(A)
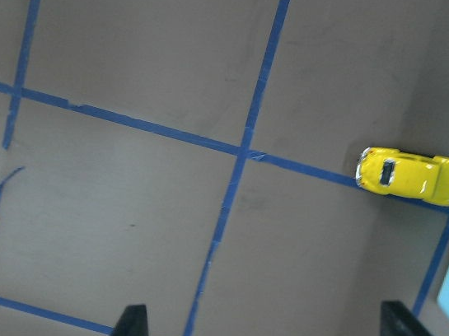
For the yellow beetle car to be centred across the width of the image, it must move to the left.
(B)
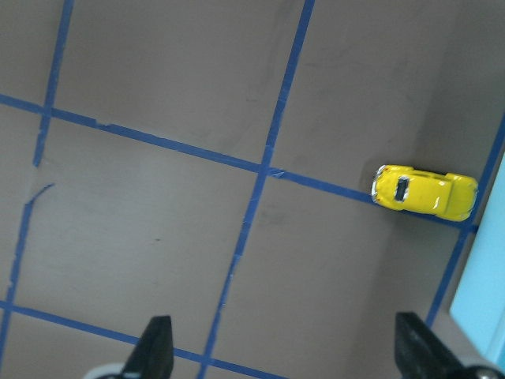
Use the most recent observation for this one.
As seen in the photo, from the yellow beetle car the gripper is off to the left.
